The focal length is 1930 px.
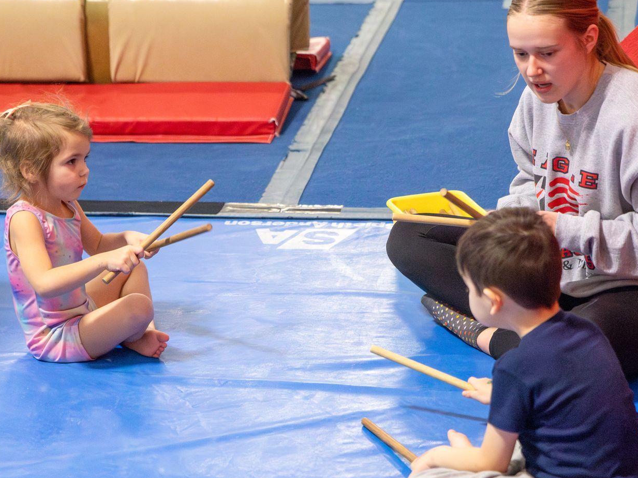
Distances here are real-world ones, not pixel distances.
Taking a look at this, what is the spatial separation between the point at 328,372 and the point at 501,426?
4.53ft

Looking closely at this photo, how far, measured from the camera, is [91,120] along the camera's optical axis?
792cm

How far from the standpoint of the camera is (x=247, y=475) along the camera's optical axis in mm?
4054

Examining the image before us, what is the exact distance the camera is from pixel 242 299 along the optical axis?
5.42m

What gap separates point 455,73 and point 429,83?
0.26m

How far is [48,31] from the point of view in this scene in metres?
8.58

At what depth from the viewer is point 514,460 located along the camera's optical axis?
3.71 meters

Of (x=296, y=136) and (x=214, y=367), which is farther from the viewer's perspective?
(x=296, y=136)

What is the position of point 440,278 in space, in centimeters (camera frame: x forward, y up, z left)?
(500, -10, -32)

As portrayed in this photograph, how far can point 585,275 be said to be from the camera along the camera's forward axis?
4.67 m

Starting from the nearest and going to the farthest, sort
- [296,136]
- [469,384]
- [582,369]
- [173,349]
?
1. [582,369]
2. [469,384]
3. [173,349]
4. [296,136]

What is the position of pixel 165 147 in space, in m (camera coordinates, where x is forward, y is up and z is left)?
(7.78, 0.37, 0.62)

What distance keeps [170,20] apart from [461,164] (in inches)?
71.5

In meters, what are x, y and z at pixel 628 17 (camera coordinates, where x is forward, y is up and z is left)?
(10.03, 1.16, -1.61)

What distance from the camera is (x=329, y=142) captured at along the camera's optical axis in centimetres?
781

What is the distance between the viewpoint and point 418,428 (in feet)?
14.1

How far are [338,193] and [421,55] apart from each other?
3.00 meters

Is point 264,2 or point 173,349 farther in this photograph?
point 264,2

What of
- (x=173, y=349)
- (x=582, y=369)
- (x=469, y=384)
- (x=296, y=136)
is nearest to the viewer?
(x=582, y=369)

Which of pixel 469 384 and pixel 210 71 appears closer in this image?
pixel 469 384

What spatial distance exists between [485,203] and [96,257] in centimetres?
226

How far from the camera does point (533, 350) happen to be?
3294 millimetres

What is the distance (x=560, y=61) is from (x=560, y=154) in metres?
0.49
